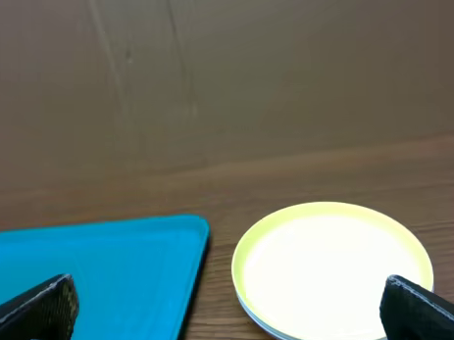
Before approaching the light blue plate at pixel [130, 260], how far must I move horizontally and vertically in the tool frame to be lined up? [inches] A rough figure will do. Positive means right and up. [-5, -8]
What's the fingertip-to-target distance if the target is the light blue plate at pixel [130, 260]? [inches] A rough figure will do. 14
